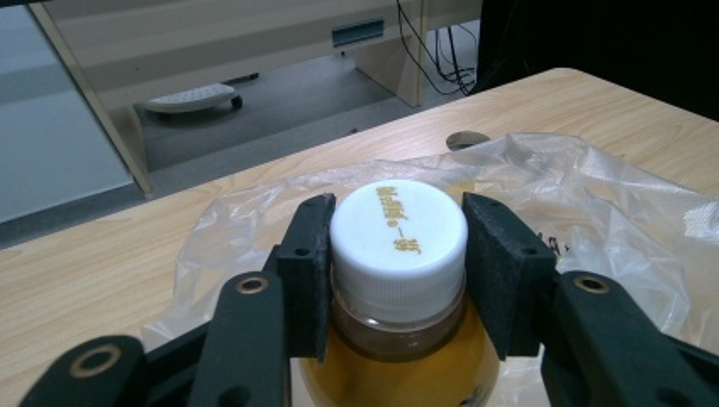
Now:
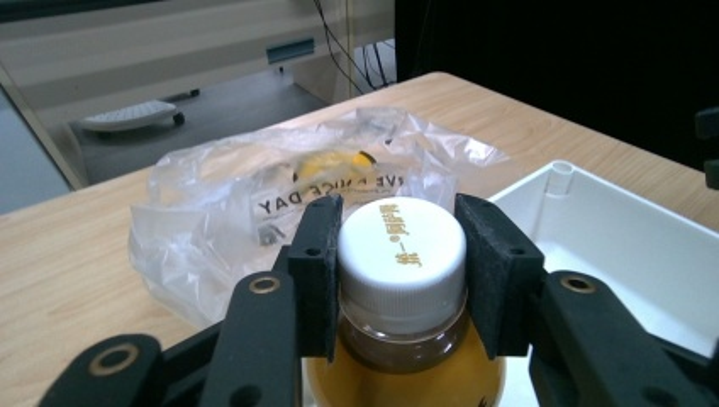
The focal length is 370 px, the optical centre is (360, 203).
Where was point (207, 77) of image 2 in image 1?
[268, 60]
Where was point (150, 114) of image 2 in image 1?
[209, 97]
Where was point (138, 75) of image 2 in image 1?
[197, 57]
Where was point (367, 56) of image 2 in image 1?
[439, 40]
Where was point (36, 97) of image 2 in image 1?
[98, 78]
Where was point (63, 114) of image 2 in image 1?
[123, 96]
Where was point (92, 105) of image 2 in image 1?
[151, 88]
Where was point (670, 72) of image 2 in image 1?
out of view
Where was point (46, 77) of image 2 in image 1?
[108, 57]
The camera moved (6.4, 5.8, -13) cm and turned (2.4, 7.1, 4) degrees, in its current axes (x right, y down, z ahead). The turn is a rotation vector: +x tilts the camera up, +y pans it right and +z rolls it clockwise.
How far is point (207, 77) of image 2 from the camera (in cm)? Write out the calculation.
In image 1: (268, 60)
Lens distortion: small
Corrected for the turn = (268, 60) rotated by (-2.4, -7.1, -4) degrees = (210, 81)
Shift in y = 81 − 77 = 4 px, too small to triangulate
Estimated depth ≈ 138.1 cm
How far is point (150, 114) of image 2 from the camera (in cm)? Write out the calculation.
In image 1: (209, 97)
Lens distortion: small
Corrected for the turn = (209, 97) rotated by (-2.4, -7.1, -4) degrees = (147, 120)
Shift in y = 120 − 114 = 6 px, too small to triangulate
Estimated depth ≈ 171.6 cm
